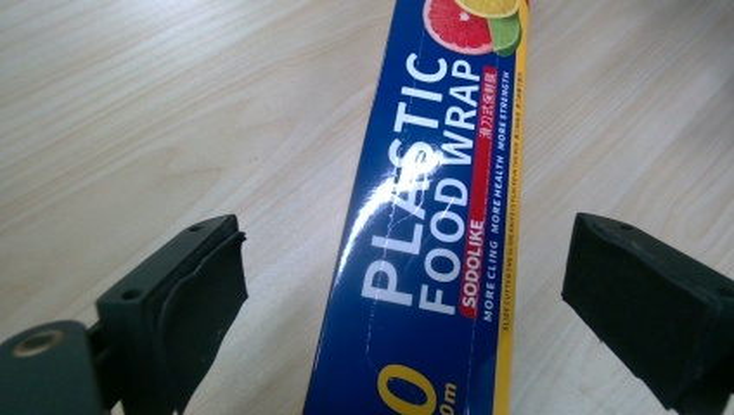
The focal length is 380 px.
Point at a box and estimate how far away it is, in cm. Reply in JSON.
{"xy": [414, 353], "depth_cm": 9.6}
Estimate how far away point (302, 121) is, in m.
0.174
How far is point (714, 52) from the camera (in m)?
0.220
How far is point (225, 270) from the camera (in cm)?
8.3
